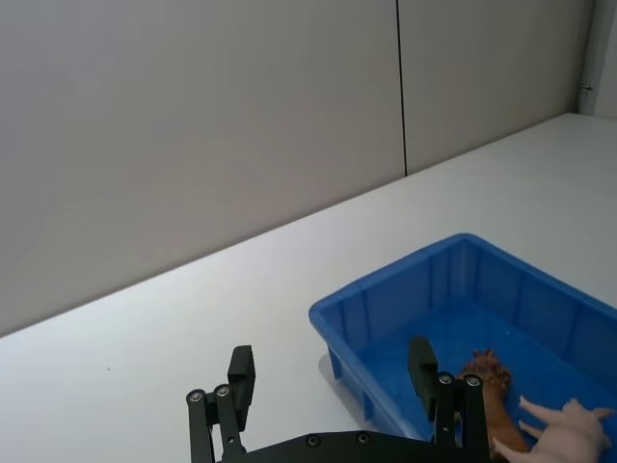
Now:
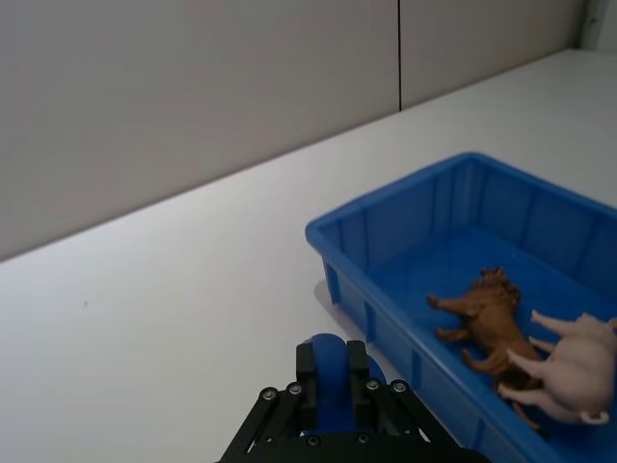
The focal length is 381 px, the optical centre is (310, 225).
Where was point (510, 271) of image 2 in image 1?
[504, 349]
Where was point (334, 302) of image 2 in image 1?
[336, 377]
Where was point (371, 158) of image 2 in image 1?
[376, 226]
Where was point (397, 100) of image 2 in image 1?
[403, 165]
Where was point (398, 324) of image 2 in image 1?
[388, 414]
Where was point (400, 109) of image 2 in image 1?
[406, 174]
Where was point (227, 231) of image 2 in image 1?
[239, 299]
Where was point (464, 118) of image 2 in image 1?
[466, 185]
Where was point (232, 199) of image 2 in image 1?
[245, 265]
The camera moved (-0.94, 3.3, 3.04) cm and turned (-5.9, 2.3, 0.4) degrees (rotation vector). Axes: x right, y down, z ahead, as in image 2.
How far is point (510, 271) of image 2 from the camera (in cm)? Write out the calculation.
Match in image 1: (504, 349)
Lens distortion: small
Corrected for the turn = (504, 349) rotated by (5.9, -2.3, -0.4) degrees = (481, 304)
Disparity in y = 304 − 271 = 33 px
Pixels from centre = 304 − 225 = 79 px
Depth = (focal length × move down − pixels from centre × move ahead) / disparity = (381 × 3.3 − 79 × 3.04) / 33 = (1257.3 − 240.16) / 33 = 1017.14 / 33 = 30.8 cm
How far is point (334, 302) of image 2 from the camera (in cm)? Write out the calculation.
Match in image 1: (336, 377)
Lens distortion: small
Corrected for the turn = (336, 377) rotated by (5.9, -2.3, -0.4) degrees = (321, 333)
Disparity in y = 333 − 302 = 31 px
Pixels from centre = 333 − 225 = 108 px
Depth = (focal length × move down − pixels from centre × move ahead) / disparity = (381 × 3.3 − 108 × 3.04) / 31 = (1257.3 − 328.32) / 31 = 928.98 / 31 = 30.0 cm
